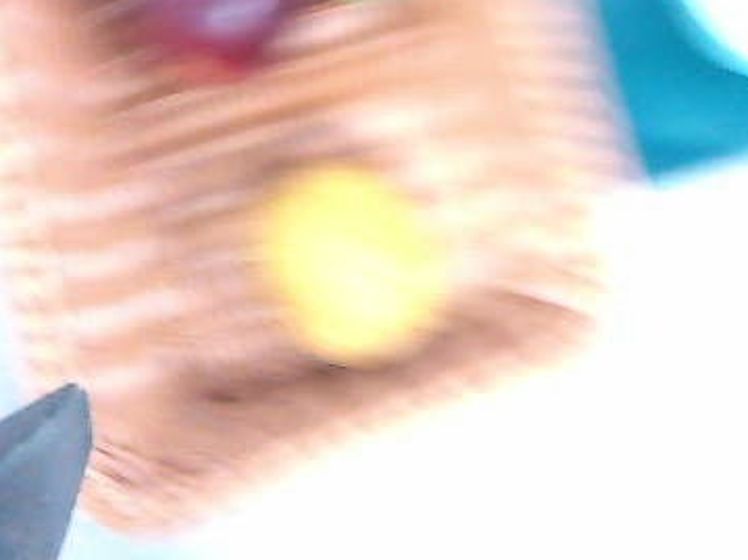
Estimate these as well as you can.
(1) side-to-side offset of the wicker basket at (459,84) from fingertips
In mm, please.
Solution: right: 5 millimetres
(2) What is the depth gap between the gripper fingertips and the wicker basket, along the approach direction only (mm)?
Solution: approximately 257 millimetres
